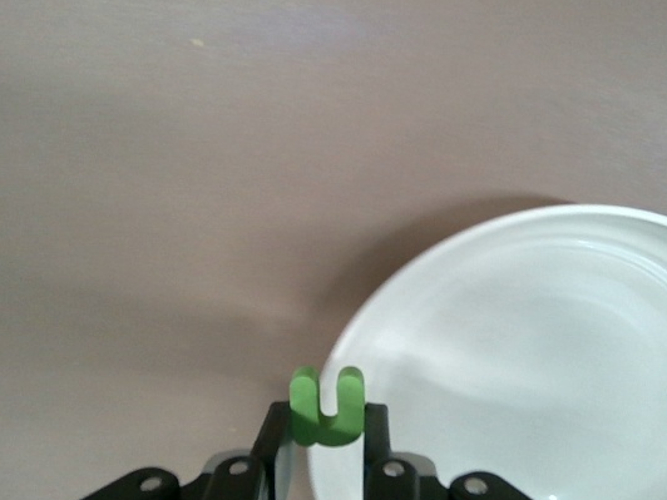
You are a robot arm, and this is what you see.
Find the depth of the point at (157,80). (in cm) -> 18.5 cm
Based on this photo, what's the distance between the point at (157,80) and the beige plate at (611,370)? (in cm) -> 21.7 cm
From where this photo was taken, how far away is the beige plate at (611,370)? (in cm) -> 19.8 cm
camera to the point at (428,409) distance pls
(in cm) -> 20.5 cm
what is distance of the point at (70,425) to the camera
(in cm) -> 22.1 cm
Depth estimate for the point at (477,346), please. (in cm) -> 19.8 cm
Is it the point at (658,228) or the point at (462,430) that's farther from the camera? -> The point at (462,430)
